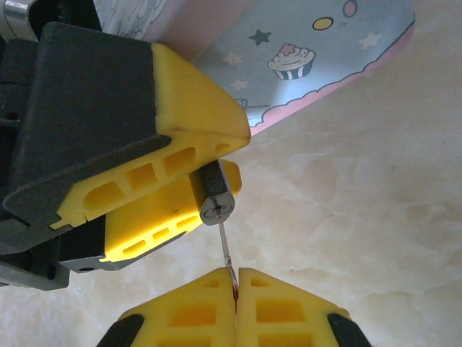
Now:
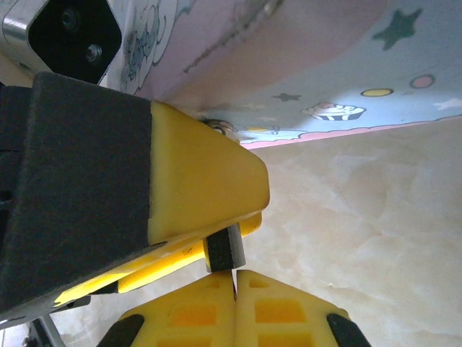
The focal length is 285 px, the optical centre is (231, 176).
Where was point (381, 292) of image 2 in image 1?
[336, 266]
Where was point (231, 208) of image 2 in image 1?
[225, 139]
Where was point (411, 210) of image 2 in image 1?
[356, 191]
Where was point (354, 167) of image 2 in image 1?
[308, 162]
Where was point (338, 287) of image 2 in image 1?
[298, 269]
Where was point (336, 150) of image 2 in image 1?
[293, 150]
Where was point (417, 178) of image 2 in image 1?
[358, 166]
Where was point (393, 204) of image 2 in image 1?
[342, 188]
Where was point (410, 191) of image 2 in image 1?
[354, 177]
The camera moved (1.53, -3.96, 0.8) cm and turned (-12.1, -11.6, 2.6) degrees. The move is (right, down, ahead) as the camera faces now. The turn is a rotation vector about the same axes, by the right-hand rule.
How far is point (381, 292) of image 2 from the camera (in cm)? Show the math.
In image 1: (336, 266)
Lens distortion: small
Without the rotation = (336, 266) rotated by (12.1, 11.6, -2.6) degrees = (404, 202)
Shift in y = 202 − 292 = -90 px
Pixels from centre = 202 − 176 = 26 px
Depth = (focal length × move down − pixels from centre × move ahead) ÷ shift = (285 × (-3.96) − 26 × 0.8) ÷ (-90) = (-1128.6 − 20.8) ÷ (-90) = -1149.4 ÷ (-90) = 12.8 cm
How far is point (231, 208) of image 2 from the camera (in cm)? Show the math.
In image 1: (225, 139)
Lens distortion: small
Without the rotation = (225, 139) rotated by (12.1, 11.6, -2.6) degrees = (281, 73)
Shift in y = 73 − 208 = -135 px
Pixels from centre = 73 − 176 = -103 px
Depth = (focal length × move down − pixels from centre × move ahead) ÷ shift = (285 × (-3.96) − (-103) × 0.8) ÷ (-135) = (-1128.6 − (-82.4)) ÷ (-135) = -1046.2 ÷ (-135) = 7.7 cm
